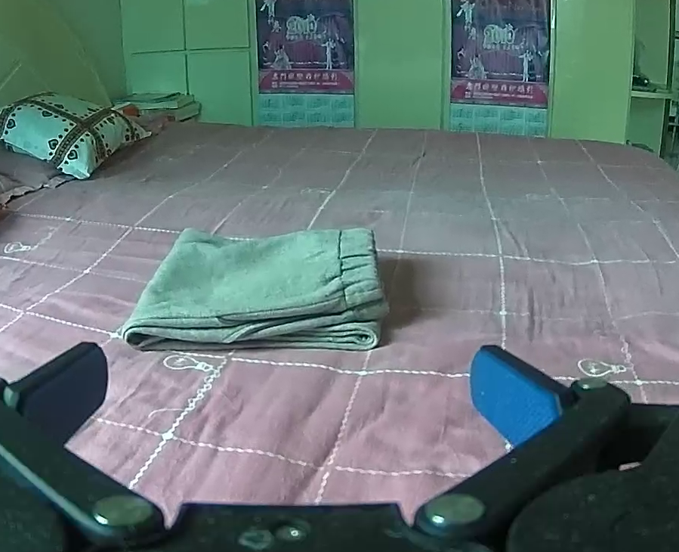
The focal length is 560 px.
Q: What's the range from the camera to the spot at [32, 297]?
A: 0.71 m
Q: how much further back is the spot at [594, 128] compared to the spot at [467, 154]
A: 0.67 m
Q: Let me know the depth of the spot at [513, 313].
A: 0.67 m
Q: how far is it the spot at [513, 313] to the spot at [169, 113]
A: 1.68 m
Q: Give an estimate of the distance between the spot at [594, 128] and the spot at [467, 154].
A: 1.00 m
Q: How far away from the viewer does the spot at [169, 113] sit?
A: 1.97 m
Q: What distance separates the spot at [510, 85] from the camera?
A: 1.98 m
